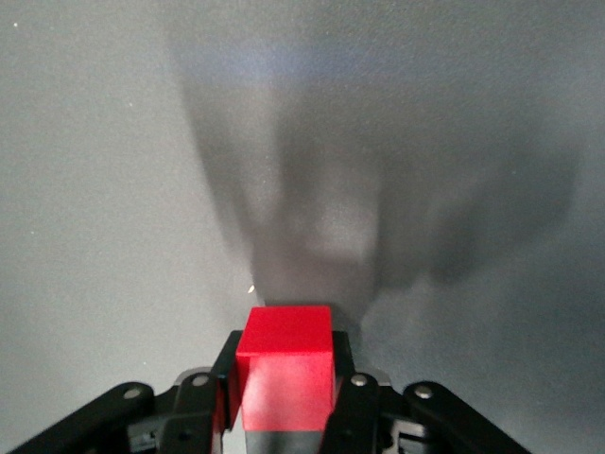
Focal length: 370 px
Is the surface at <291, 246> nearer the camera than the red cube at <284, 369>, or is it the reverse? red cube at <284, 369>
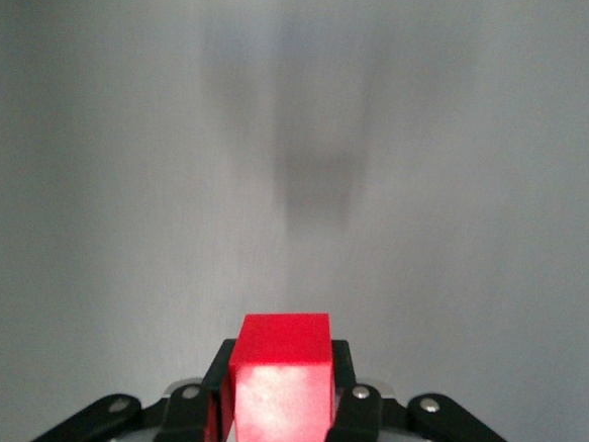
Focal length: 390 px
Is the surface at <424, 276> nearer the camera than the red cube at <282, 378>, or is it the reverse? red cube at <282, 378>
